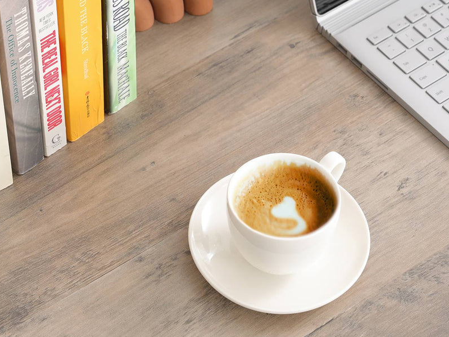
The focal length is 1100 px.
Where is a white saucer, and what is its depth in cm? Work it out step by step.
Location: (266, 283)
Edge pixels: (190, 250), (361, 270)
Size in the image = √((361 - 190)² + (270 - 250)²) = 172 px
Actual size ≈ 13.4 cm
Depth = focal length × actual size / size in the image = 1100 × 13.4 / 172 = 85.7 cm
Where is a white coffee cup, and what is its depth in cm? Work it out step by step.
Location: (284, 245)
Edge pixels: (259, 268), (330, 152)
Size in the image = √((330 - 259)² + (268 - 152)²) = 136 px
Actual size ≈ 10.2 cm
Depth = focal length × actual size / size in the image = 1100 × 10.2 / 136 = 82.5 cm
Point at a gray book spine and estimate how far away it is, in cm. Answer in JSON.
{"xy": [15, 44], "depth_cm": 84.4}
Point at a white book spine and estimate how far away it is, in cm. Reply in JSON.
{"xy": [45, 31], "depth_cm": 86.2}
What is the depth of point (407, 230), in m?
0.90
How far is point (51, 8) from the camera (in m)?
0.85
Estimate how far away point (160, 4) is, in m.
1.05
